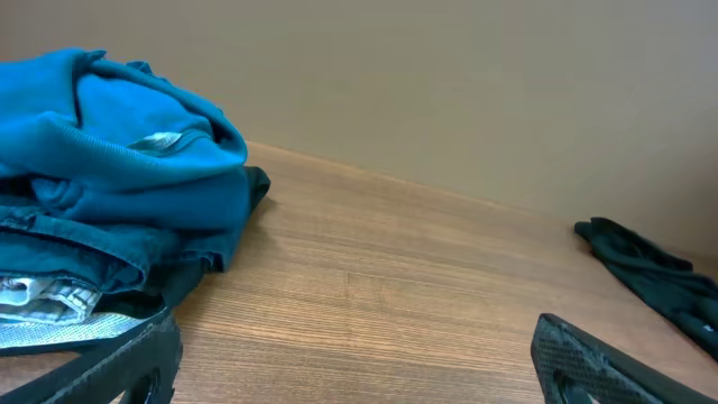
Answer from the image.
<question>How far ahead of the fingertips, along the gripper's axis, is the cloth at <128, 149>? (in centimeters) No need to be exact.</question>
<answer>Approximately 15 centimeters</answer>
<question>Project the fingertip-to-fabric at <48, 302> vector onto the approach axis: how long is it? (in centimeters) No need to be exact.</question>
<answer>Approximately 10 centimeters</answer>
<question>In the wrist view, how should the gripper be shifted to sit in line with the cloth at <128, 149>? (in centimeters) No need to be exact.</question>
<answer>15 centimeters left and 0 centimeters up</answer>
<question>The fabric at <48, 302>, left or right of the fingertips, and how much? (in centimeters) No need to be exact.</question>
<answer>19 centimeters left</answer>
